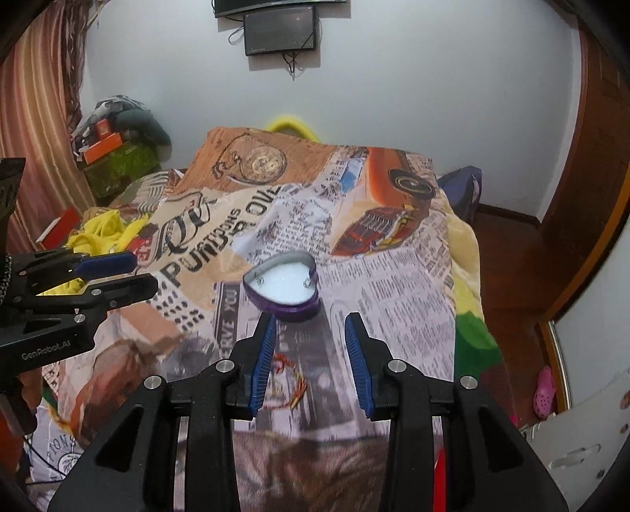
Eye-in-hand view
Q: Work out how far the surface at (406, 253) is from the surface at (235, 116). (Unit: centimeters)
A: Roughly 142.7 cm.
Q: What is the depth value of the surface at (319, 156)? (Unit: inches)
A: Roughly 30.2 in.
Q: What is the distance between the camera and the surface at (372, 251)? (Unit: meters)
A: Roughly 0.381 m.
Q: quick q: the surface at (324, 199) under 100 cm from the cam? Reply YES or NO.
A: YES.
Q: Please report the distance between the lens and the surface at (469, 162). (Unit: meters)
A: Roughly 1.241 m.
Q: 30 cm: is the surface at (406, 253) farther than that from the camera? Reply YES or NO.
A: YES.
